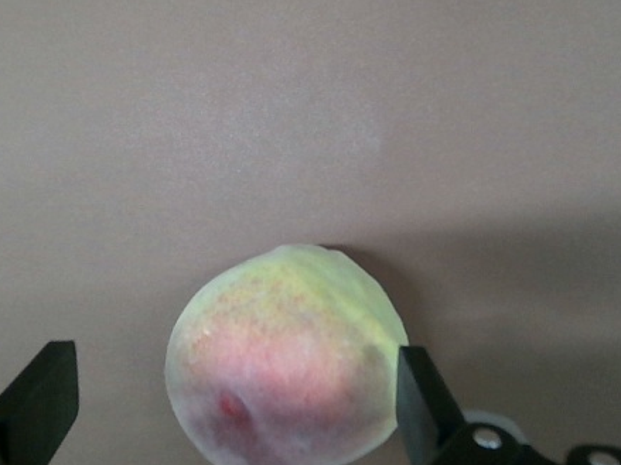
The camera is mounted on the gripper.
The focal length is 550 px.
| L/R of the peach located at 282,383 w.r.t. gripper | right |
